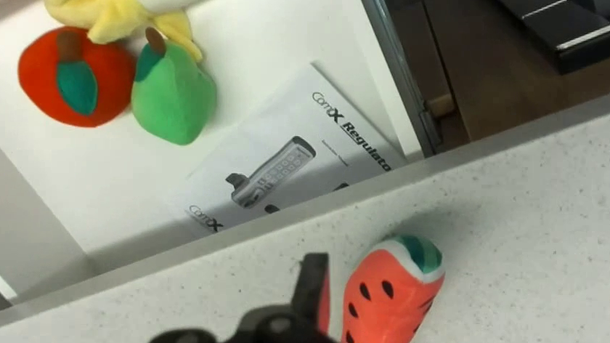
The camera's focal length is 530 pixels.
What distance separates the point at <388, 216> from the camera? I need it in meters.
Somewhere near 0.333 m.
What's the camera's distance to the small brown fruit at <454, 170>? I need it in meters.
The camera can't see the small brown fruit from here.
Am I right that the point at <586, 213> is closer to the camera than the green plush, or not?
yep
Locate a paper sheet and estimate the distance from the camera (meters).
<336, 123>, 0.478 m
